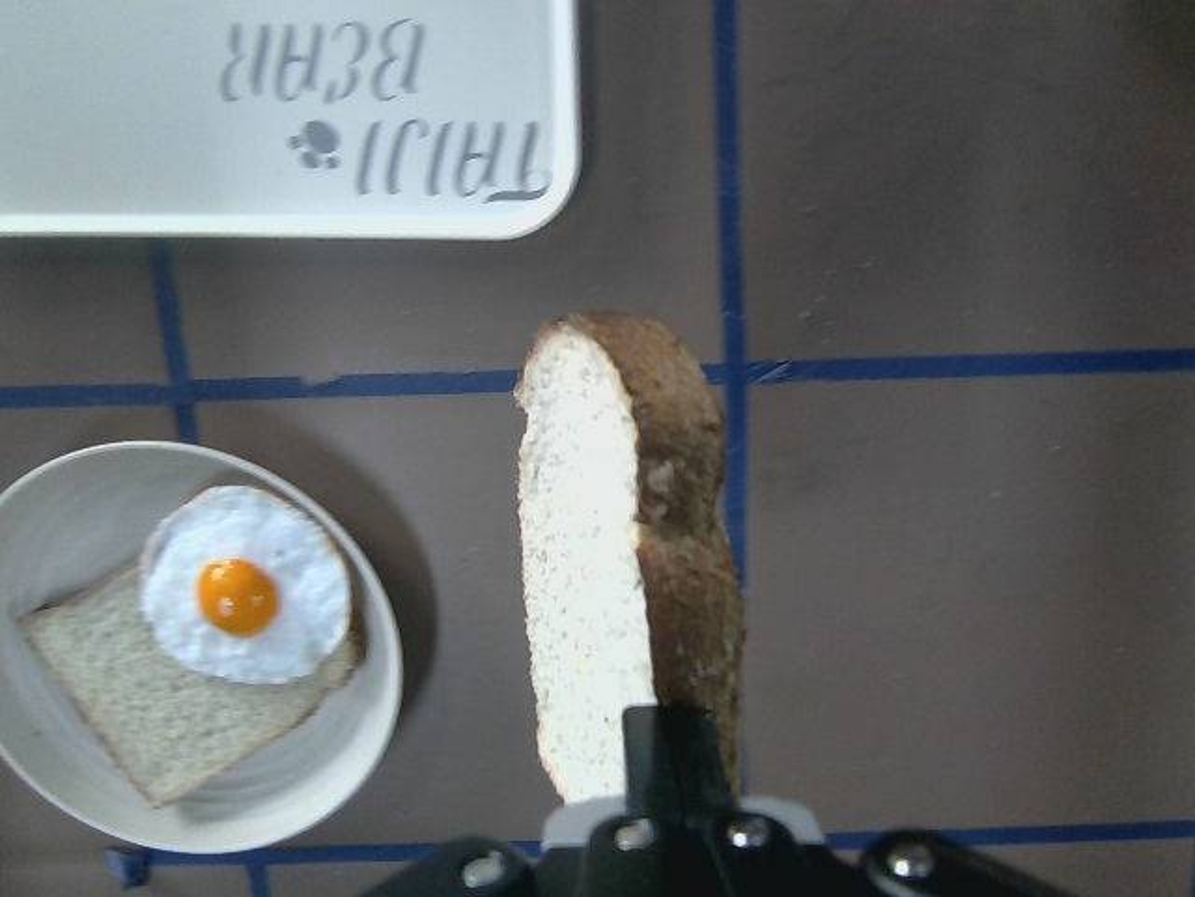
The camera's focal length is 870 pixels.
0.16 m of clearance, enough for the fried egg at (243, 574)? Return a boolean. true
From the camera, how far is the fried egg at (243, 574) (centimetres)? 36.4 cm
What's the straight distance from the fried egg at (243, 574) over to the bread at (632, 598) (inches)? 9.9 in
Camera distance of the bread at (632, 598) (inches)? 6.5 in
